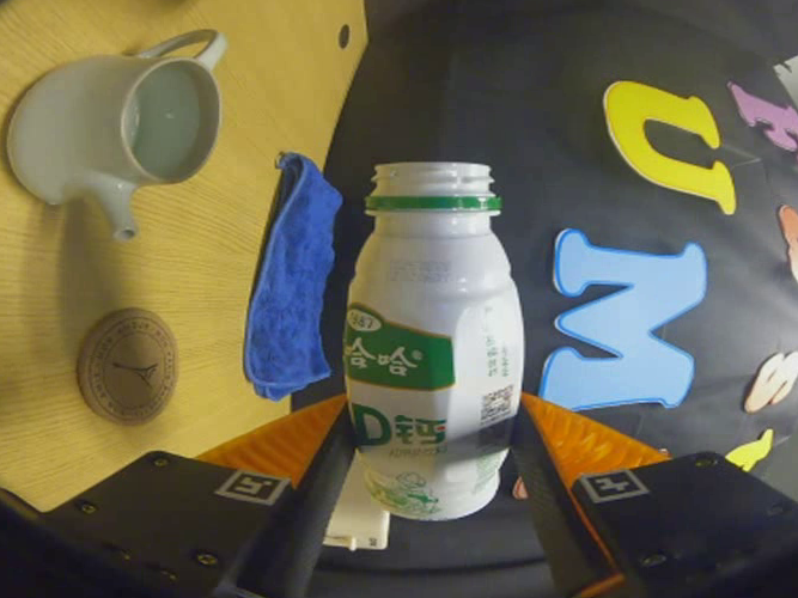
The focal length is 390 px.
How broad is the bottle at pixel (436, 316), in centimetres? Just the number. 5.4
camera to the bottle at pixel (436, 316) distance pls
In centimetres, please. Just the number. 10.3
